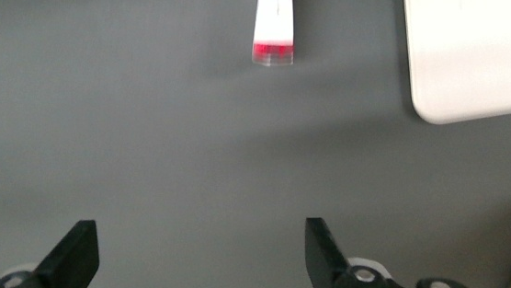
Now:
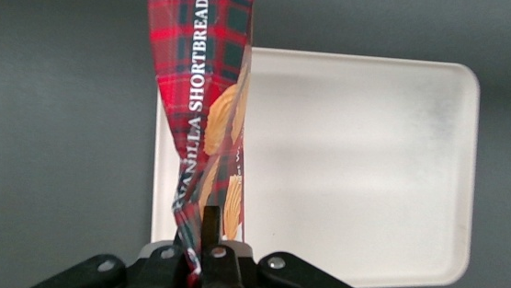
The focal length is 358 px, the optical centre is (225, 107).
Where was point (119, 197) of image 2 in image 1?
[376, 46]
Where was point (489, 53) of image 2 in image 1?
out of view
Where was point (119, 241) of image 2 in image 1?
[381, 83]
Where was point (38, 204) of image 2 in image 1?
[312, 64]
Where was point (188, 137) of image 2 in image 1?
moved
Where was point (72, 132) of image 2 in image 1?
[328, 0]
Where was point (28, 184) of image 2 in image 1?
[301, 49]
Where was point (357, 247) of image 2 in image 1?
out of view
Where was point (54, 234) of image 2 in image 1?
[329, 85]
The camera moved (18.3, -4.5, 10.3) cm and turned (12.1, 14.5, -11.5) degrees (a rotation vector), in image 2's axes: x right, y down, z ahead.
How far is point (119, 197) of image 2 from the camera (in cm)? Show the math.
Same point in image 1: (376, 46)
Lens distortion: small
With the camera's turn undone = (376, 46) rotated by (-12.1, -14.5, 11.5) degrees = (278, 144)
Parallax in x = 278 - 119 = 159 px
Pixels from centre = 278 - 225 = 53 px
Depth = (focal length * move right - pixels from centre * move ahead) / parallax = (358 * 18.3 - 53 * 10.3) / 159 = (6551.4 - 545.9) / 159 = 6005.5 / 159 = 37.8 cm
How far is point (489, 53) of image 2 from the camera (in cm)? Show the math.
Same point in image 1: out of view, so can't triangulate
Estimated depth ≈ 44.8 cm
